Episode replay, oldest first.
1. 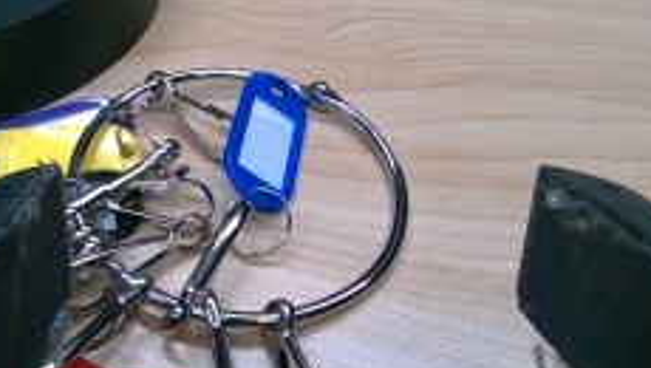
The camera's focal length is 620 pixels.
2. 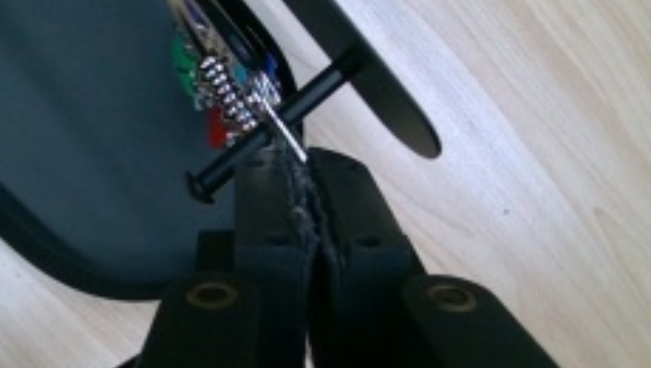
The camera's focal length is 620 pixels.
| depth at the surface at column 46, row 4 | 28 cm. |
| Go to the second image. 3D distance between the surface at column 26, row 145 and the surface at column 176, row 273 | 10 cm. |
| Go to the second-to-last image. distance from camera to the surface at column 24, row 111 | 18 cm. |
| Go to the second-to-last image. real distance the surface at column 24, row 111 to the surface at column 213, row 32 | 7 cm. |
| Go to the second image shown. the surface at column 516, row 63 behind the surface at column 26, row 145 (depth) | 6 cm. |
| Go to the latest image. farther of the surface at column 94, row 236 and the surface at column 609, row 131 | The surface at column 609, row 131. |
